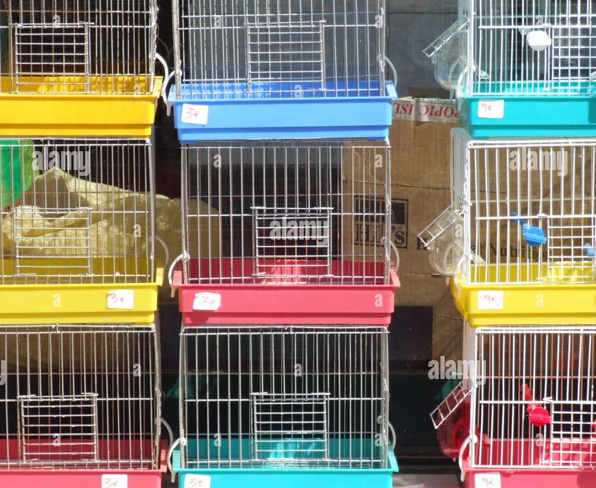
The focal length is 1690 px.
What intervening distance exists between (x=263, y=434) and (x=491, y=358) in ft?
2.57

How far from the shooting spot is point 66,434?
4899mm

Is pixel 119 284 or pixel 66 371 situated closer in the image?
pixel 119 284

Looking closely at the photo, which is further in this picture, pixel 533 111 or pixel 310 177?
pixel 310 177

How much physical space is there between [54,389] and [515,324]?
1.70 m

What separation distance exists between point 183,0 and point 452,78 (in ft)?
2.82

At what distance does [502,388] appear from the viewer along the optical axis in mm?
5192

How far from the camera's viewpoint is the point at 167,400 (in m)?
5.75

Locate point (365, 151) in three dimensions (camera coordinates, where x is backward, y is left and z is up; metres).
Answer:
(-5.66, -0.23, 0.31)

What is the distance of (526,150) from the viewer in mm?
5354

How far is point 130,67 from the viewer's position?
5294 millimetres

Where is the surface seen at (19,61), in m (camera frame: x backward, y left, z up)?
(-4.97, 0.82, 0.54)

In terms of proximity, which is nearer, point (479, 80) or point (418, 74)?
point (479, 80)

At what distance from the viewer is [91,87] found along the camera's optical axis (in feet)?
16.3

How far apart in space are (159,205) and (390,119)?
1.11 m

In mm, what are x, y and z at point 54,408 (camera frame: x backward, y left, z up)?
(-5536, 797, -539)

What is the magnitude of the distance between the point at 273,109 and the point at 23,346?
1423mm

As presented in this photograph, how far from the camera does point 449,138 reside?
18.3 ft

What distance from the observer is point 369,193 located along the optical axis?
546 cm

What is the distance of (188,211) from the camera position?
5087mm

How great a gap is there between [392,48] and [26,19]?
1.18 m
